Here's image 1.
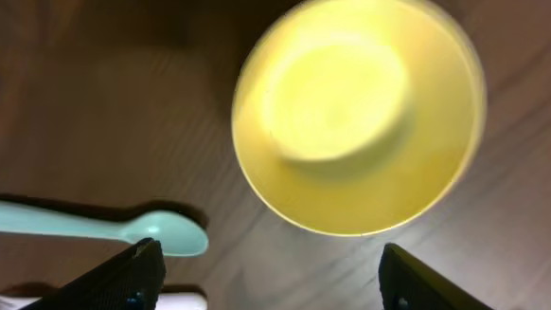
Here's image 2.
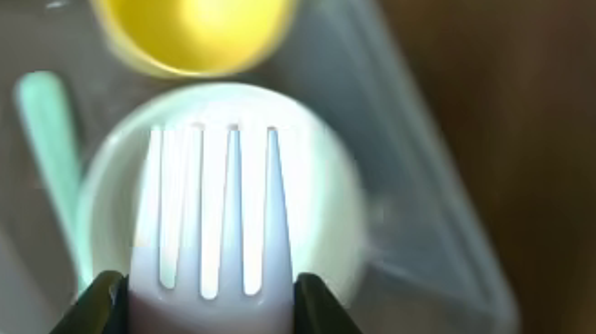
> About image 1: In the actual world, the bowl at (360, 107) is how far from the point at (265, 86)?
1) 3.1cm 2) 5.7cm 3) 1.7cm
2
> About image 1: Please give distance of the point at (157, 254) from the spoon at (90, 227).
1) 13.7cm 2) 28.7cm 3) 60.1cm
1
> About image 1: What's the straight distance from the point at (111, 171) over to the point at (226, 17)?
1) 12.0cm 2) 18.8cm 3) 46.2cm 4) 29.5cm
1
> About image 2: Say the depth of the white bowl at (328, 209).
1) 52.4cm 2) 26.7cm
2
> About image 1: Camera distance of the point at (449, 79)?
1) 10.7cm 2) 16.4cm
2
